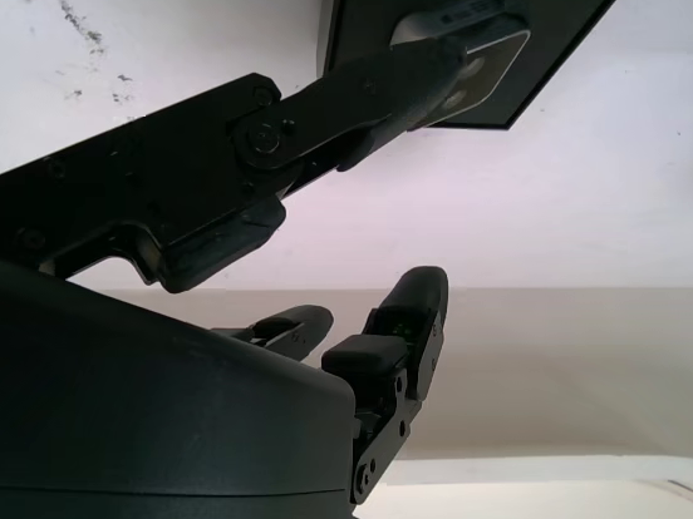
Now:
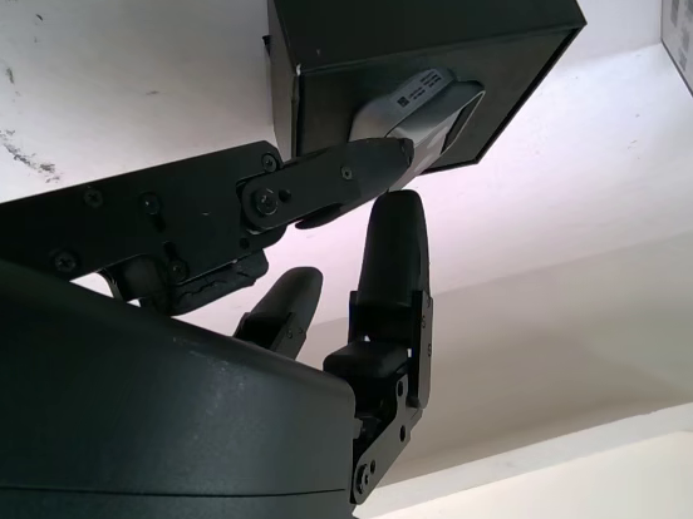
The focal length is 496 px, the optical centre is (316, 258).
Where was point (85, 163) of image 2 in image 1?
[131, 40]
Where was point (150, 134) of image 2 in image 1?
[197, 23]
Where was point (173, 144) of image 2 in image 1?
[217, 40]
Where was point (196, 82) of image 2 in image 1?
out of view
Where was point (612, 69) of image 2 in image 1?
[660, 67]
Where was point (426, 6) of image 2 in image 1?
out of view
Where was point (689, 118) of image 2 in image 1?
out of view
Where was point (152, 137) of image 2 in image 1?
[198, 27]
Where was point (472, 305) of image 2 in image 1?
[473, 305]
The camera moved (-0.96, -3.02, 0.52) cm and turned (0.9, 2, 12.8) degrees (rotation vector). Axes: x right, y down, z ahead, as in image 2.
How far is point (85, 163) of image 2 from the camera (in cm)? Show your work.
In image 1: (131, 40)
Lens distortion: small
With the camera's turn undone = (131, 40) rotated by (-0.9, -2, -12.8) degrees = (69, 95)
Shift in y = 95 - 163 = -68 px
Pixels from centre = 95 - 258 = -163 px
Depth = (focal length * move down - pixels from centre * move ahead) / shift = (496 * (-3.02) - (-163) * 0.52) / (-68) = (-1497.92 - (-84.76)) / (-68) = -1413.16 / (-68) = 20.8 cm
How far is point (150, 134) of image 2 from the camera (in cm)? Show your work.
In image 1: (197, 23)
Lens distortion: small
With the camera's turn undone = (197, 23) rotated by (-0.9, -2, -12.8) degrees = (131, 64)
Shift in y = 64 - 134 = -70 px
Pixels from centre = 64 - 258 = -194 px
Depth = (focal length * move down - pixels from centre * move ahead) / shift = (496 * (-3.02) - (-194) * 0.52) / (-70) = (-1497.92 - (-100.88)) / (-70) = -1397.04 / (-70) = 20.0 cm
